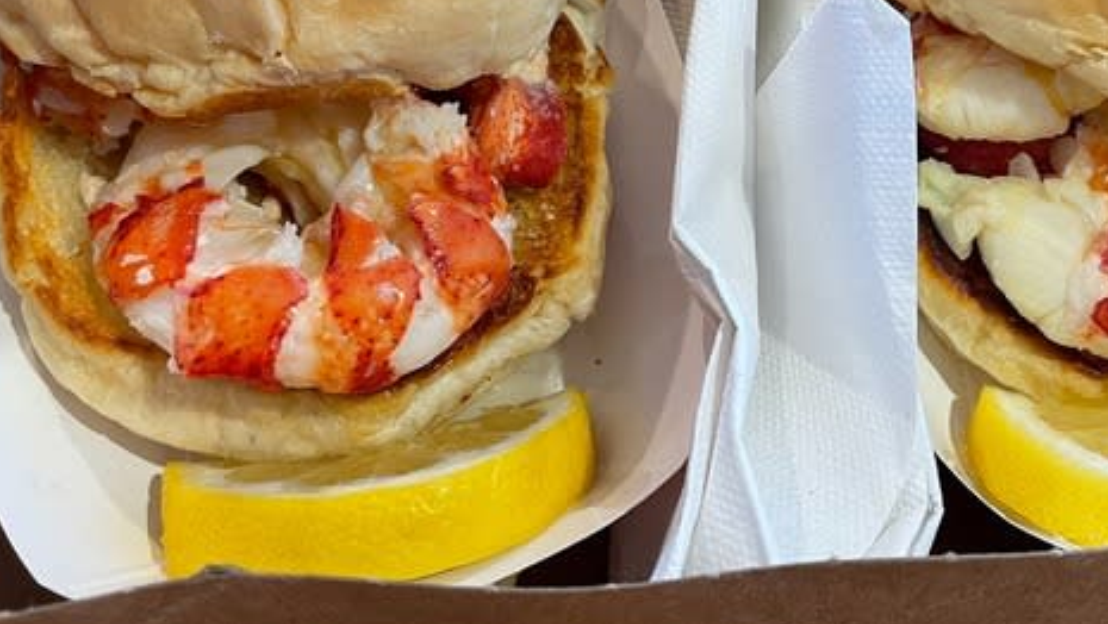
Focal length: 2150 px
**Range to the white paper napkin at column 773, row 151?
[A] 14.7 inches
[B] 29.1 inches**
A

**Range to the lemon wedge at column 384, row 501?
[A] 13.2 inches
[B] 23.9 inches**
A

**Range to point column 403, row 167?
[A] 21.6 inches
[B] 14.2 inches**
B

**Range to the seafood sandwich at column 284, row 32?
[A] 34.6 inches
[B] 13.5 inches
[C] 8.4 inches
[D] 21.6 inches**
B

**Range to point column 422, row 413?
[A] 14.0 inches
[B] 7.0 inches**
A

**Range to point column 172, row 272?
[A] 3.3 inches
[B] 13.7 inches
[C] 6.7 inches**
B

